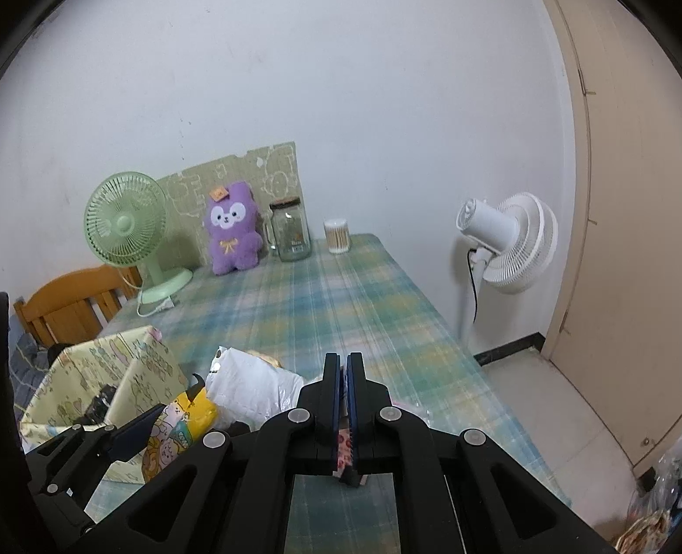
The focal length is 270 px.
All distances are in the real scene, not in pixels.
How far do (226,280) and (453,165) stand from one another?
0.685 meters

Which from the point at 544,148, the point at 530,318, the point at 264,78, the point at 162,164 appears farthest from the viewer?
the point at 530,318

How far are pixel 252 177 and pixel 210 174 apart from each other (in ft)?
0.385

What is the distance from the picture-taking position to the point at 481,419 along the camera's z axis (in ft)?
0.661

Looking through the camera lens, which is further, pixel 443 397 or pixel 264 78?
pixel 264 78

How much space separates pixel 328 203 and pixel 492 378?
1.024 m

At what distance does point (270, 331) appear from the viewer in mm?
381

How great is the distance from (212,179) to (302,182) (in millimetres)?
239

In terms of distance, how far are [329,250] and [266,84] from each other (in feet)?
1.532

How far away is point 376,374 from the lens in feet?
0.921

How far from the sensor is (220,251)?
0.592 metres

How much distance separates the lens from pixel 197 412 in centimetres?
11.4

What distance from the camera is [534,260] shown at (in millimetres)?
507

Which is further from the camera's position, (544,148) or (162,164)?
(544,148)

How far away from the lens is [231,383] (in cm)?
11.1

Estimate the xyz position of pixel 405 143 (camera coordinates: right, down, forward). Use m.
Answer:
(0.172, -0.364, 0.651)

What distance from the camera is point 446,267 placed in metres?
0.826

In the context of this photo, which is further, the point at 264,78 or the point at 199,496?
the point at 264,78

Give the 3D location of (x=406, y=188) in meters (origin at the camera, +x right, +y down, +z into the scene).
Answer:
(0.179, -0.248, 0.704)

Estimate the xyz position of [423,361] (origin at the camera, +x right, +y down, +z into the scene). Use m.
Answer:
(0.094, 0.096, 0.285)

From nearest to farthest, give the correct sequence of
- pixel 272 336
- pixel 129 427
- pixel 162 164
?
pixel 129 427 < pixel 272 336 < pixel 162 164

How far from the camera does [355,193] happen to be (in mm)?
692

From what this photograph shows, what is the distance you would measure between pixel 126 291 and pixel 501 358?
157.3cm
